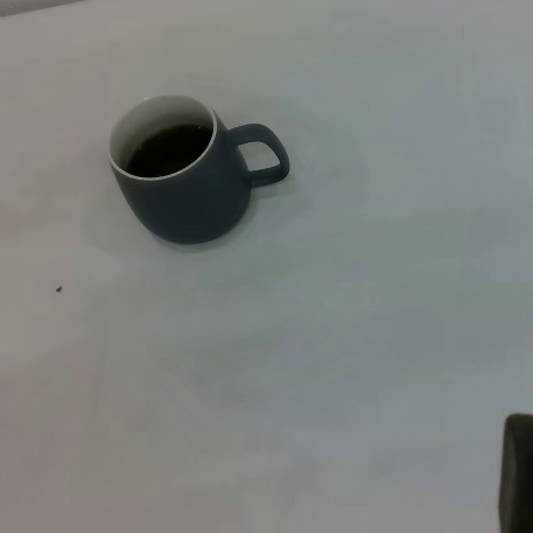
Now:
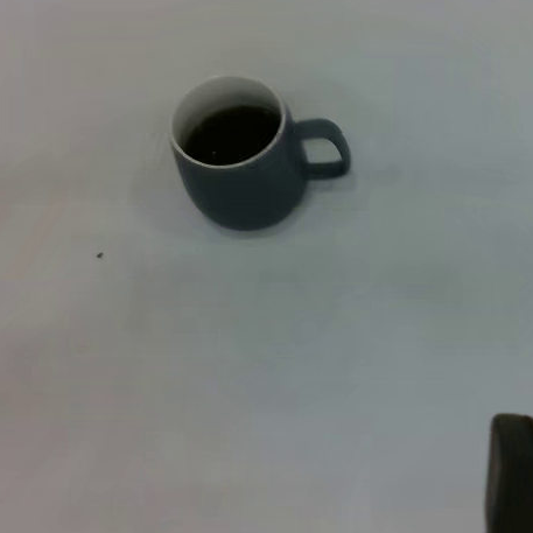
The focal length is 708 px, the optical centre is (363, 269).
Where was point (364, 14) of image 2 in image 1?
[287, 30]
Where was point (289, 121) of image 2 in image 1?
[222, 130]
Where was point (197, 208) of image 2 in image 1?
[146, 228]
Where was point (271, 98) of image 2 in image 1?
[203, 112]
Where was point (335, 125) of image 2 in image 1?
[269, 129]
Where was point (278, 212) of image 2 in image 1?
[225, 220]
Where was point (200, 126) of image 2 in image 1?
[140, 148]
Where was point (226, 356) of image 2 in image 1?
[189, 363]
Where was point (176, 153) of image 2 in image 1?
[116, 173]
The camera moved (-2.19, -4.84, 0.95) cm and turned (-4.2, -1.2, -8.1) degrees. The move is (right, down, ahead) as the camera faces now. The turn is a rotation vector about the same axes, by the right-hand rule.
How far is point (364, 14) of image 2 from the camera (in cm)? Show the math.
Same point in image 1: (287, 30)
Lens distortion: small
With the camera's turn undone = (287, 30) rotated by (4.2, 1.2, 8.1) degrees = (339, -36)
Shift in y = -36 - 14 = -50 px
Pixels from centre = -36 - 269 = -305 px
Depth = (focal length * move down - pixels from centre * move ahead) / shift = (708 * (-4.84) - (-305) * 0.95) / (-50) = (-3426.72 - (-289.75)) / (-50) = -3136.97 / (-50) = 62.7 cm
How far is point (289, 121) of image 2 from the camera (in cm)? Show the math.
Same point in image 1: (222, 130)
Lens distortion: small
With the camera's turn undone = (222, 130) rotated by (4.2, 1.2, 8.1) degrees = (260, 58)
Shift in y = 58 - 121 = -63 px
Pixels from centre = 58 - 269 = -211 px
Depth = (focal length * move down - pixels from centre * move ahead) / shift = (708 * (-4.84) - (-211) * 0.95) / (-63) = (-3426.72 - (-200.45)) / (-63) = -3226.27 / (-63) = 51.2 cm
